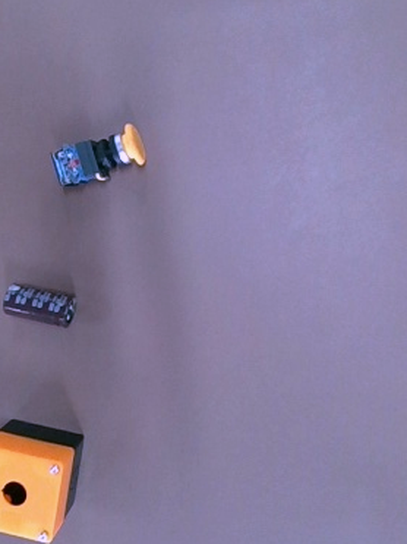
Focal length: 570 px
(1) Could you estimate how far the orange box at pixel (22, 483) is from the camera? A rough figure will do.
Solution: 20 inches
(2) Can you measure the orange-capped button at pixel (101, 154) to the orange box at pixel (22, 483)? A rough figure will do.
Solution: 12 inches
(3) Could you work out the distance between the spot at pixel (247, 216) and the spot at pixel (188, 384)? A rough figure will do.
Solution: 7 inches
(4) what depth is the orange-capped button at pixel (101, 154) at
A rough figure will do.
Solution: 20 inches
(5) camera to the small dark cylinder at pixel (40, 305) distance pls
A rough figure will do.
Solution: 20 inches
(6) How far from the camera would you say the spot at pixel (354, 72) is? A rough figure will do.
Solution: 20 inches
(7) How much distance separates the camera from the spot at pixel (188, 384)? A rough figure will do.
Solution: 21 inches
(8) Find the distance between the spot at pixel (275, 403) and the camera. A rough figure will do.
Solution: 21 inches
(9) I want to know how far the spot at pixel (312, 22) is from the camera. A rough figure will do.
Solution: 20 inches
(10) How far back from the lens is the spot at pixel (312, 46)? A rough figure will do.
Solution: 20 inches
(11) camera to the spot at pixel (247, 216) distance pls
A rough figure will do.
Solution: 20 inches
